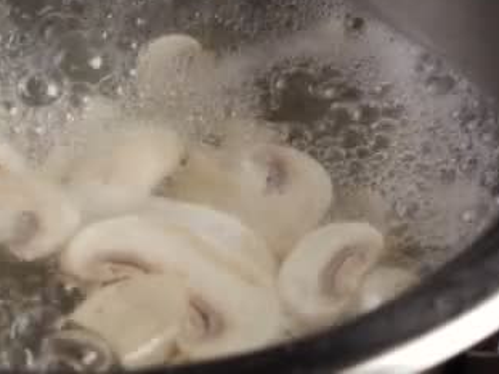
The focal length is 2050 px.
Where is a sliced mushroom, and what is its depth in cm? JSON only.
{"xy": [202, 275], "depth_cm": 43.2}
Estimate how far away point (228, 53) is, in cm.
51.7
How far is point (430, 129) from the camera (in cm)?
48.7
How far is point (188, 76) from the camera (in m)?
0.508
